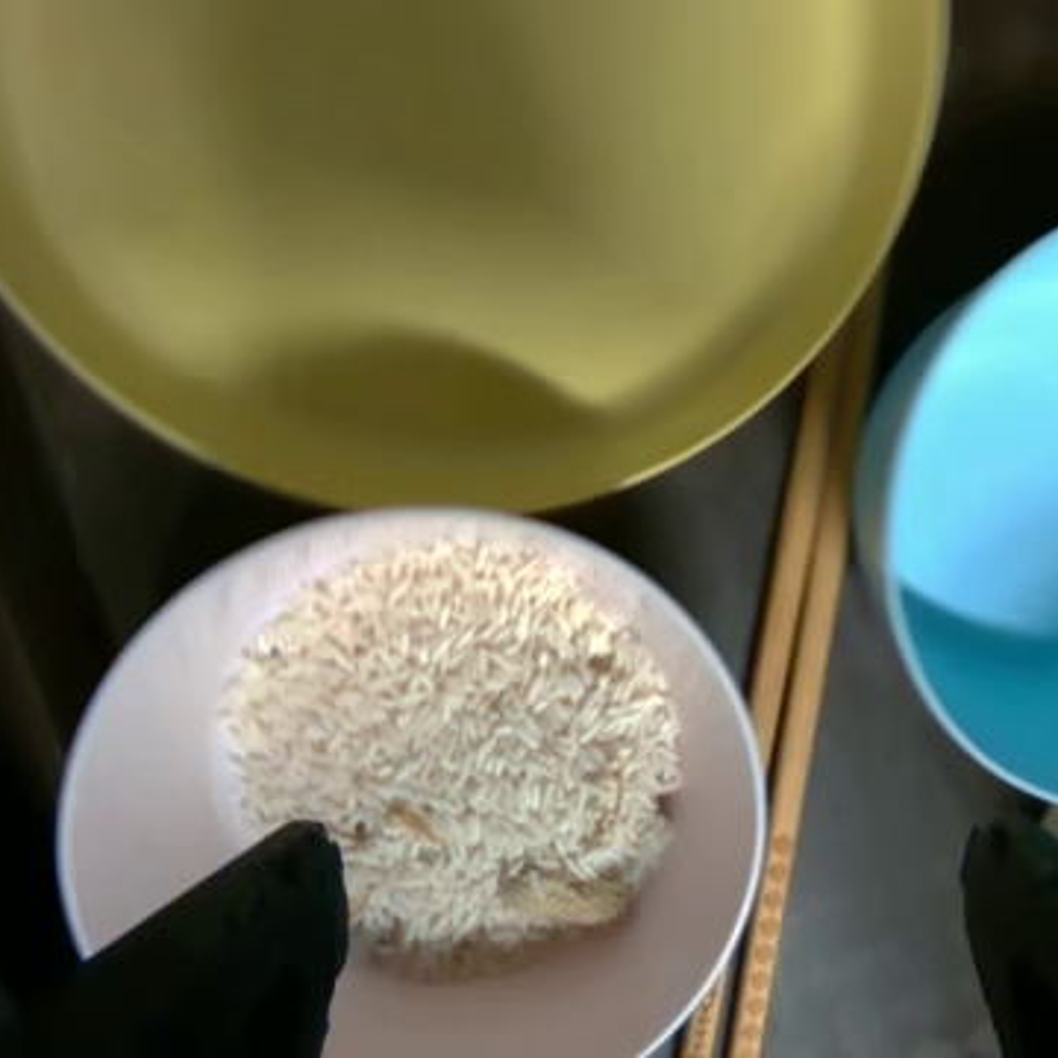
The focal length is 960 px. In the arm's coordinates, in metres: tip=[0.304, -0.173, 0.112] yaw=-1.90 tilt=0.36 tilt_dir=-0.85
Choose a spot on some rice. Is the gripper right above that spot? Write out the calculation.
Rice: pixel (448, 709)
Spot straight below the gripper: (550, 624)
Error right in the picture: about -0.020 m
Error up in the picture: about -0.018 m
Picture right, in the arm's axes = (cos(yaw), sin(yaw)) = (cos(-1.90), sin(-1.90)) = (-0.323, -0.946)
Picture up, in the arm's axes = (-sin(yaw), cos(yaw)) = (0.946, -0.323)
Move = error right * picture right + error up * picture up = -0.020 * (-0.323, -0.946) + (-0.018) * (0.946, -0.323) = (-0.011, 0.025) m
New position = tip + move = (0.304, -0.173) + (-0.011, 0.025) = (0.293, -0.148) m
Length of the move = sqrt((-0.011)^2 + 0.025^2) = 0.027 m
Lined up (within 0.02 m)? 0.027 >= 0.02, so no
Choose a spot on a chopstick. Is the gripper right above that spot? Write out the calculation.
Chopstick: pixel (800, 515)
Spot straight below the gripper: (550, 624)
Error right in the picture: about 0.056 m
Error up in the picture: about 0.020 m
Picture right, in the arm's axes = (cos(yaw), sin(yaw)) = (cos(-1.90), sin(-1.90)) = (-0.323, -0.946)
Picture up, in the arm's axes = (-sin(yaw), cos(yaw)) = (0.946, -0.323)
Move = error right * picture right + error up * picture up = 0.056 * (-0.323, -0.946) + 0.020 * (0.946, -0.323) = (0.001, -0.059) m
New position = tip + move = (0.304, -0.173) + (0.001, -0.059) = (0.305, -0.232) m
Length of the move = sqrt(0.001^2 + (-0.059)^2) = 0.059 m
Lined up (within 0.02 m)? 0.059 >= 0.02, so no
